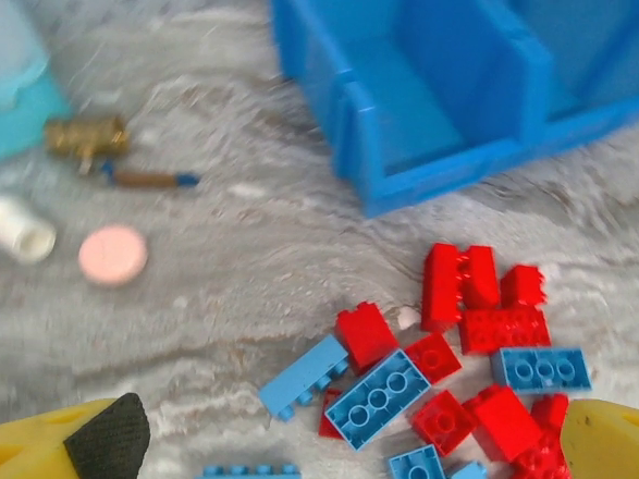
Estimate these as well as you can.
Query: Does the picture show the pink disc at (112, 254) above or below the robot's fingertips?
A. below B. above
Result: B
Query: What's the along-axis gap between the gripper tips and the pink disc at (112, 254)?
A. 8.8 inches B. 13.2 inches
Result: A
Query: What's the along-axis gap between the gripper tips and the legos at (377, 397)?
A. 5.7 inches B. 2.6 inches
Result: A
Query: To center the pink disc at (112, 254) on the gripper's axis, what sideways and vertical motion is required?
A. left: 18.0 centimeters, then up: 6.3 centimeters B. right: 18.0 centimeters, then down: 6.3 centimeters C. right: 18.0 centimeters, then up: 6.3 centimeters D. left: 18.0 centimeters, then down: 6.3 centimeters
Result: D
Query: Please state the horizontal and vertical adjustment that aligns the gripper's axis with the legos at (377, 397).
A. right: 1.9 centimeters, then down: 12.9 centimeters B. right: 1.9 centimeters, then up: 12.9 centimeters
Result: A
